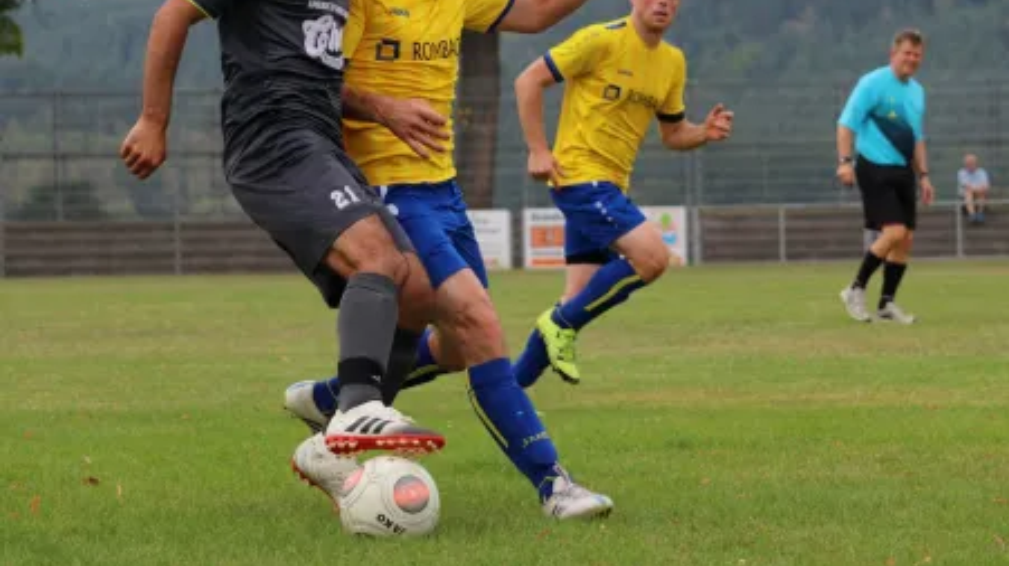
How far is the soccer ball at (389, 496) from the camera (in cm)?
665.6
